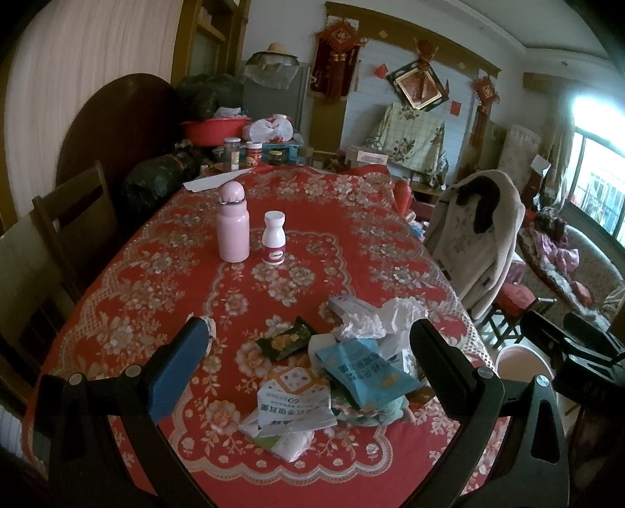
Operator: How far away does the surface at (355,231) sit from the point where this was shot?
Robot: 69.1 cm
Operator: As seen in the photo, which lies farther from the camera: the surface at (361,158) or the surface at (401,226)?
Robot: the surface at (361,158)
Operator: So which is further, the surface at (281,391) or the surface at (263,84)?
Robot: the surface at (263,84)
Operator: What's the depth of the surface at (150,296) in this frame?
Robot: 38.3 cm
Operator: Any idea how far the surface at (336,444) is from the surface at (263,84)?
Robot: 214.7 cm
